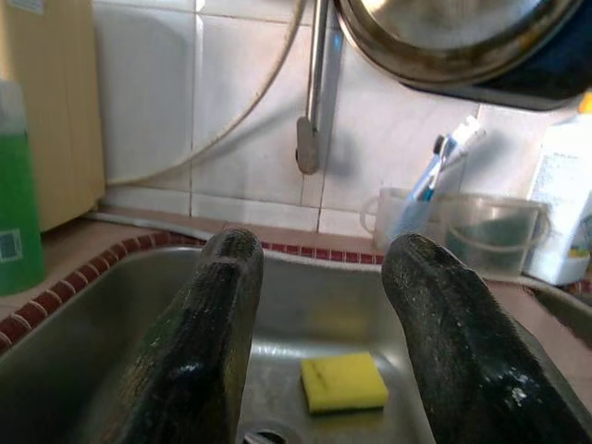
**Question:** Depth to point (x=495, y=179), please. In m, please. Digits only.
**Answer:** 0.521

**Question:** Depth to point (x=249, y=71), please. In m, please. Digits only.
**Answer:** 0.493

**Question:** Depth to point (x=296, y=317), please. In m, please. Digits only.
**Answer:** 0.494

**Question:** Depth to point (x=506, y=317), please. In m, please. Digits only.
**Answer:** 0.064

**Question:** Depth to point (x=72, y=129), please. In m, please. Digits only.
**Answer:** 0.427

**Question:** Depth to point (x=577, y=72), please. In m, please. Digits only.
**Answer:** 0.435

